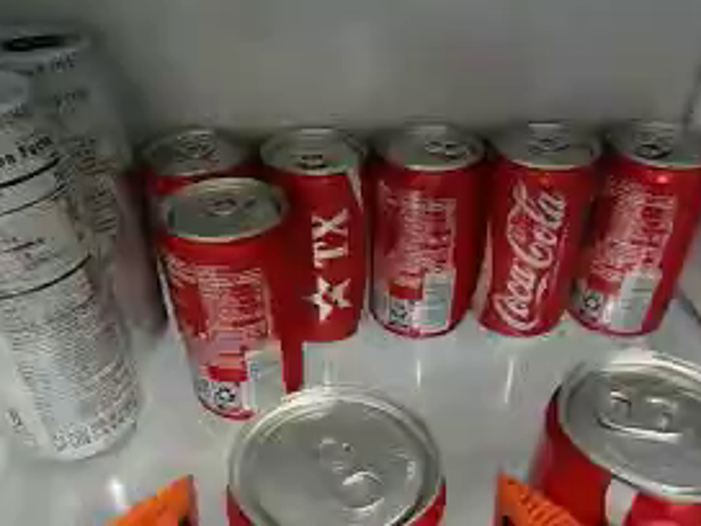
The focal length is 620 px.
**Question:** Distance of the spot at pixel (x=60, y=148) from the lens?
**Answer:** 23.4 centimeters.

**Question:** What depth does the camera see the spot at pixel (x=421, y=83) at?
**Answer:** 34.2 centimeters.

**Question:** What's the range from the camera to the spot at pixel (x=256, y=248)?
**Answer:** 25.7 centimeters.

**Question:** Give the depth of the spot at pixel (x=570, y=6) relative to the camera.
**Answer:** 33.0 centimeters.

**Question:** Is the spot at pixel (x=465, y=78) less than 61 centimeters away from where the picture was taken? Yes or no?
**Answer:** Yes.

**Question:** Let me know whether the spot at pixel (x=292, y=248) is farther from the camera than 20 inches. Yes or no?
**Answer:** No.

